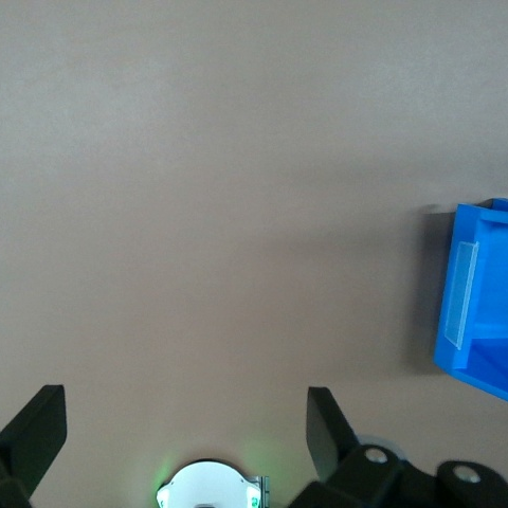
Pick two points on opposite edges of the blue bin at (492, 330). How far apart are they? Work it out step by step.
True size ≈ 25.1 cm
Edges: (491, 205), (491, 393)
Apparent size = 393 - 205 = 188 px
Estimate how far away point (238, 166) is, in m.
0.578
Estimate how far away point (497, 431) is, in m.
0.679
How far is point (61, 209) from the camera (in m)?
0.608
